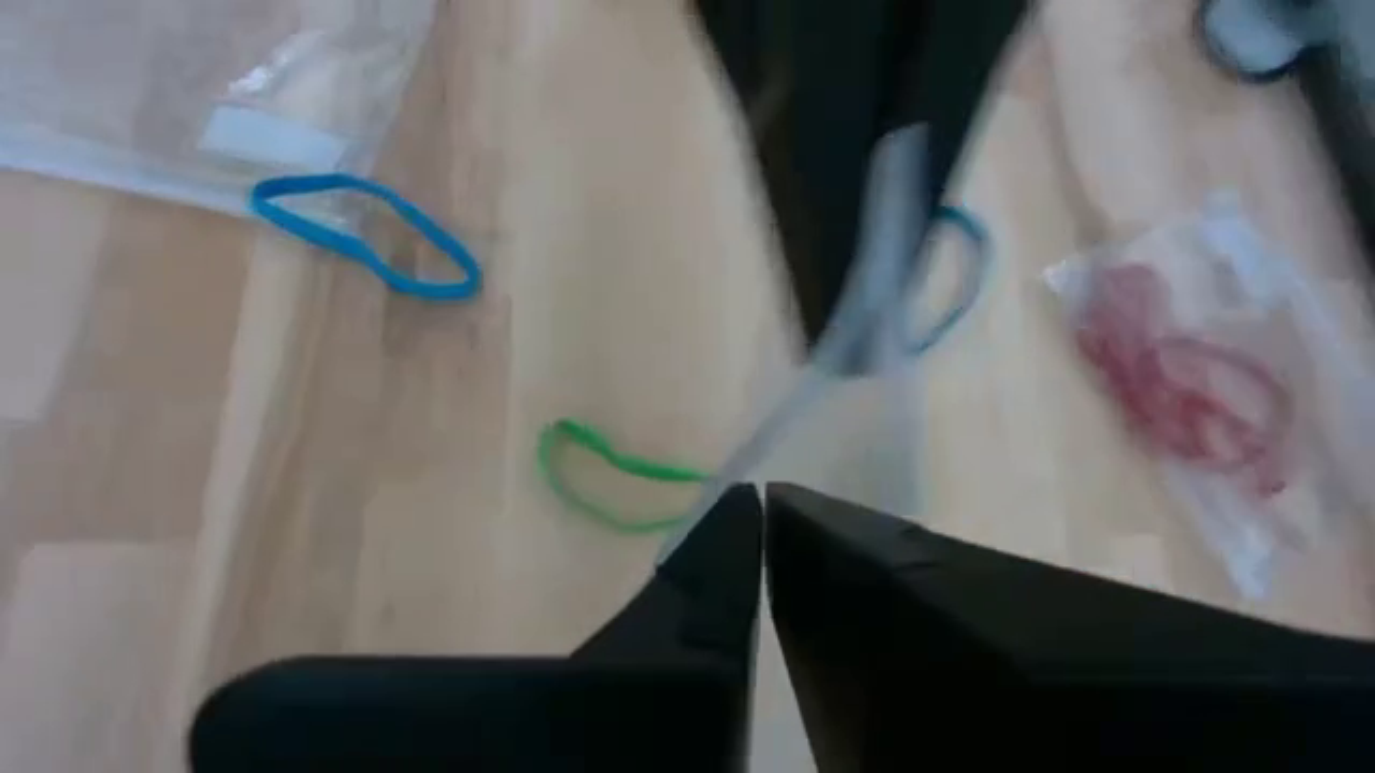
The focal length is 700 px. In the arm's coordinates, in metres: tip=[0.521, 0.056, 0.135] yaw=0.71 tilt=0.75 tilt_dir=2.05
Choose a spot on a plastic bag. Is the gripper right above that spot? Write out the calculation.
Plastic bag: pixel (179, 97)
Spot straight below the gripper: (639, 587)
Error right in the picture ≈ -0.170 m
Error up in the picture ≈ 0.162 m
Picture right, in the arm's axes = (cos(yaw), sin(yaw)) = (cos(0.71), sin(0.71)) = (0.758, 0.652)
Picture up, in the arm's axes = (-sin(yaw), cos(yaw)) = (-0.652, 0.758)
Move = error right · picture right + error up · picture up = -0.170 · (0.758, 0.652) + 0.162 · (-0.652, 0.758) = (-0.234, 0.012) m
Target = tip + move = (0.521, 0.056) + (-0.234, 0.012) = (0.287, 0.068) m
Length of the move = √((-0.234)² + 0.012²) = 0.234 m
Lined up (within 0.02 m)? 0.234 ≥ 0.02, so no
